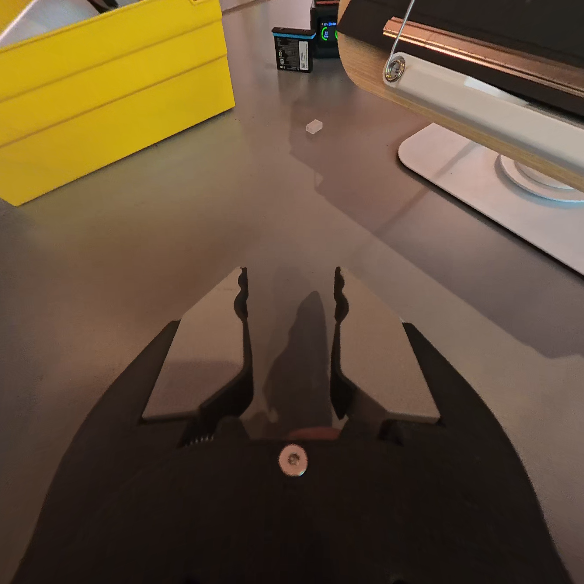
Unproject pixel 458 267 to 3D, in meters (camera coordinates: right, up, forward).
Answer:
(0.126, 0.018, 0.185)

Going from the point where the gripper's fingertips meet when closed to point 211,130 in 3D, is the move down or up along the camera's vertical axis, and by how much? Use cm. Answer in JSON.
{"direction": "up", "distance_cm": 17.7}

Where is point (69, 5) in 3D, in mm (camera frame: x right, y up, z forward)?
(-225, 291, 249)

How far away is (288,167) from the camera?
25.1 centimetres

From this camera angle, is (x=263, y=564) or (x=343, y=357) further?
(x=343, y=357)

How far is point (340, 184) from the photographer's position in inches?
9.23

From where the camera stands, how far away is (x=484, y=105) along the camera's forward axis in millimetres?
119

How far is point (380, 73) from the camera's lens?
0.163 metres

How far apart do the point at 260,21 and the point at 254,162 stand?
0.372m

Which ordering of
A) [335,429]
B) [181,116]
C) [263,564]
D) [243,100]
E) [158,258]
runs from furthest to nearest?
[243,100] > [181,116] > [158,258] > [335,429] > [263,564]

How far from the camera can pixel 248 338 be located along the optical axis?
8.6 centimetres

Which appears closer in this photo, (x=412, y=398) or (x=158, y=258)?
(x=412, y=398)

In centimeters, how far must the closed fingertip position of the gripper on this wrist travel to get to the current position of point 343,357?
8.4

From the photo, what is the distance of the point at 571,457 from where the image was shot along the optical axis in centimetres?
12.9

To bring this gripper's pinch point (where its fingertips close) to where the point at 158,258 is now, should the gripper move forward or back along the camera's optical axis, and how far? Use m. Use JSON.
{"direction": "forward", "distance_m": 0.059}

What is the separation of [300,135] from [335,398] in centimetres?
28.5

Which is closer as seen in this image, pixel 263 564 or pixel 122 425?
pixel 263 564

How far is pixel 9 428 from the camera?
15.9 cm

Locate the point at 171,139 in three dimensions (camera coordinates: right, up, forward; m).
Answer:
(-0.142, 0.180, 0.289)

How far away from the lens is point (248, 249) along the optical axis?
20.8 cm

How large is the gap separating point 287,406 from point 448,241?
0.174 m

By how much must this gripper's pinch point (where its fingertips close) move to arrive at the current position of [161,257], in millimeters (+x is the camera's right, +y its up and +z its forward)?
(-112, 16, 59)

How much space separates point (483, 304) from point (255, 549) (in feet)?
0.637

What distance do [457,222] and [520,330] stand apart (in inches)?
3.69

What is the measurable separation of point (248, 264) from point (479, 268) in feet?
0.580

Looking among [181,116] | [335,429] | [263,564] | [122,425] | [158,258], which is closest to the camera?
[263,564]

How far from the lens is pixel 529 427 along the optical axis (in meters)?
0.137
